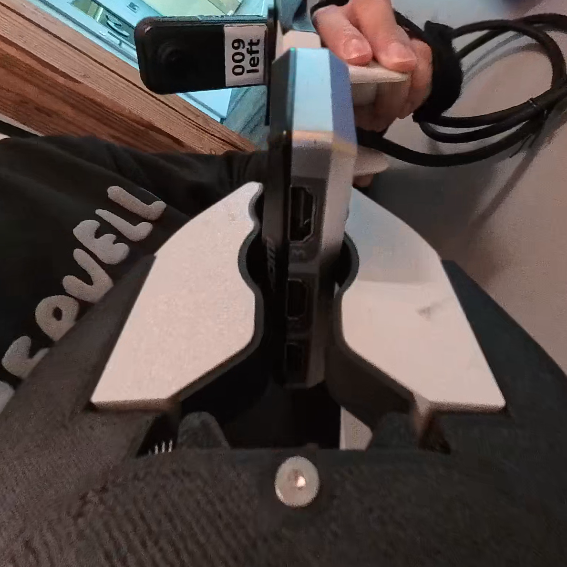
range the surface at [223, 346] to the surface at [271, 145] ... 1.6 inches
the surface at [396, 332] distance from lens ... 3.1 inches
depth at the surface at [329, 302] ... 3.9 inches
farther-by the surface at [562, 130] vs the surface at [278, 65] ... 5.4 inches
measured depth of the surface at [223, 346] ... 3.0 inches
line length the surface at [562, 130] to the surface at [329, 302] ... 9.2 inches
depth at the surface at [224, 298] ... 3.3 inches
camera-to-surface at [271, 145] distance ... 3.0 inches
